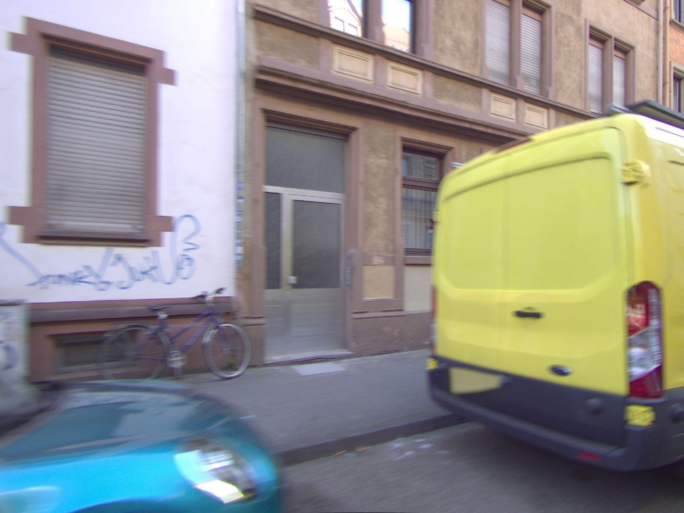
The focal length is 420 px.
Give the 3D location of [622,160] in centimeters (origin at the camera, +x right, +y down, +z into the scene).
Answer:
(164, -53, 235)

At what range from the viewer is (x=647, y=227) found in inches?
91.4

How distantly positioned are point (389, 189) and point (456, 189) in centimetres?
350

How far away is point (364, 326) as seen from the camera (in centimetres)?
669

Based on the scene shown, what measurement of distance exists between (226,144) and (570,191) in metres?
4.53

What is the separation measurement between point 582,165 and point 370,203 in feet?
14.4

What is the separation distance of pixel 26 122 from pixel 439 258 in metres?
4.66

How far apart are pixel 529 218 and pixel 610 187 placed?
1.79ft

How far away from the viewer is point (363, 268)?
22.2 feet

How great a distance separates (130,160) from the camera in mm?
5546

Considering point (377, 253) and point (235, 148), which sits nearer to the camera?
point (235, 148)

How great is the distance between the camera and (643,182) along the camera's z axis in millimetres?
2349

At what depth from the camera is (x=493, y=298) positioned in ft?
10.0

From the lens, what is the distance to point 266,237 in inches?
247

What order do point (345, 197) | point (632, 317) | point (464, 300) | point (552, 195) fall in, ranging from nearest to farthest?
point (632, 317) → point (552, 195) → point (464, 300) → point (345, 197)

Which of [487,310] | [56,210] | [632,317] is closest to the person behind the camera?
[632,317]

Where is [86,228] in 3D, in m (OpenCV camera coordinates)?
(-2.97, -0.32, 5.14)

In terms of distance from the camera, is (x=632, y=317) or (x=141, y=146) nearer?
(x=632, y=317)

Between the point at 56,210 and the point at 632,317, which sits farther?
the point at 56,210

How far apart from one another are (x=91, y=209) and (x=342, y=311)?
364 centimetres

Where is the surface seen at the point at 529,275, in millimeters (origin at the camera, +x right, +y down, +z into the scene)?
(1299, 129, 2821)

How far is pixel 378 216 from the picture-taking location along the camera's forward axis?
692 centimetres

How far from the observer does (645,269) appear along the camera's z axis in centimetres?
231
